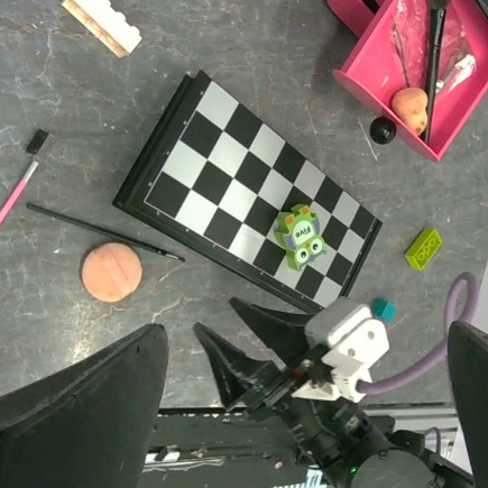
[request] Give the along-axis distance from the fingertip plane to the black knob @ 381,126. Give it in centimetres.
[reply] Approx. 38.2 cm
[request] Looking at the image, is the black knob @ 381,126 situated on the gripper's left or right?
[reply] Right
